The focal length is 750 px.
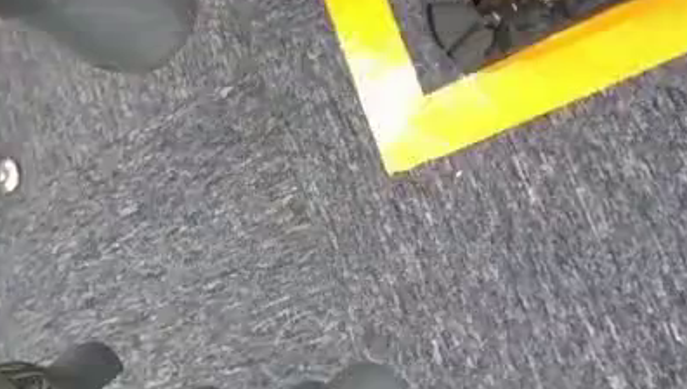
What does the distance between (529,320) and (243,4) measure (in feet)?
1.462

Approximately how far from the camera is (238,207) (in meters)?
0.839

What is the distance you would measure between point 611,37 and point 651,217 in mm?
154

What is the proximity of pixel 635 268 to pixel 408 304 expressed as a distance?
0.653 ft

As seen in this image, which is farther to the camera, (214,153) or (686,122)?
(214,153)

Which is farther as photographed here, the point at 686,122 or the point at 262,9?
the point at 262,9

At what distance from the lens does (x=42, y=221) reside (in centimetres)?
97.2

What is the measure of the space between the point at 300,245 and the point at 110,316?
292 millimetres

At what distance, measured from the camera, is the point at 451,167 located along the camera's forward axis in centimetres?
73.8

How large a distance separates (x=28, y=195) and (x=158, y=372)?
318 millimetres

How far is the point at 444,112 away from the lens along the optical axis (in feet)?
2.432

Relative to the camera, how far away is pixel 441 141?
743 mm

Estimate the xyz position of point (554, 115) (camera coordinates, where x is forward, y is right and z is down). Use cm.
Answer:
(70.1, 17.9, -6.9)

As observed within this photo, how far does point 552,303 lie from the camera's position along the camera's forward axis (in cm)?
69.8

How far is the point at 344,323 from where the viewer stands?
78.1cm

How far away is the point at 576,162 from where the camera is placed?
0.693 metres

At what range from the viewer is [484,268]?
72.3 centimetres

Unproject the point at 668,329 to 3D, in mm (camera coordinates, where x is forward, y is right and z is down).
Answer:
(661, 257, 109)

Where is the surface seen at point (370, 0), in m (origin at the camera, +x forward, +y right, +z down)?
(0.775, 0.024, -0.195)

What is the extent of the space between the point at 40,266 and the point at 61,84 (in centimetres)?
25.1

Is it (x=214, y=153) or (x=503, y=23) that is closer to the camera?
(x=503, y=23)
